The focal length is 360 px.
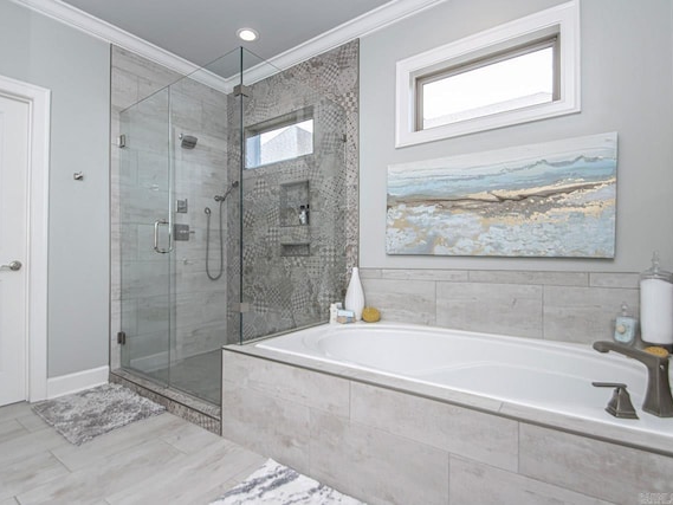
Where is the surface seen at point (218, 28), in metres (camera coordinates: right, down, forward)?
(-0.94, -1.76, 2.80)

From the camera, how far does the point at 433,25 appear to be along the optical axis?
2467 millimetres

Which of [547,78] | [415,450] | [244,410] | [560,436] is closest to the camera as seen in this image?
[560,436]

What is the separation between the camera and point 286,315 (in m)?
2.35

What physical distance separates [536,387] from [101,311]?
2971mm

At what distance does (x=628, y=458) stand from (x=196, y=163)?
2.69m

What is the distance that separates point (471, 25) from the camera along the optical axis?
7.65ft

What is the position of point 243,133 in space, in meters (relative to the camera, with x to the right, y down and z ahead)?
(-0.60, -0.76, 2.26)

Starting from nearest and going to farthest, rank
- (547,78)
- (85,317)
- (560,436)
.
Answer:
1. (560,436)
2. (547,78)
3. (85,317)

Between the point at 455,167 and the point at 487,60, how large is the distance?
0.74 metres

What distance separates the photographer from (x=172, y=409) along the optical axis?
7.36 feet

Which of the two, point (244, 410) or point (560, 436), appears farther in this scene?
point (244, 410)

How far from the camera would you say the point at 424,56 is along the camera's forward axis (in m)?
2.48

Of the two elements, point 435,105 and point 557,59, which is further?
point 435,105

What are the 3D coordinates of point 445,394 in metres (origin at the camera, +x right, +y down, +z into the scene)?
(0.39, 0.51, 1.31)

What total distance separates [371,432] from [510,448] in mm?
496

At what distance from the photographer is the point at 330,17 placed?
269 centimetres

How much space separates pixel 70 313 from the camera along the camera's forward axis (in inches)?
99.4

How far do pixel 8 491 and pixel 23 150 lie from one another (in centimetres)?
207

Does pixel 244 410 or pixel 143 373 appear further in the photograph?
pixel 143 373

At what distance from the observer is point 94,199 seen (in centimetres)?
268

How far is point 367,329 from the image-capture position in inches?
94.3

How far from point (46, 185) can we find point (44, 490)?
1.90m
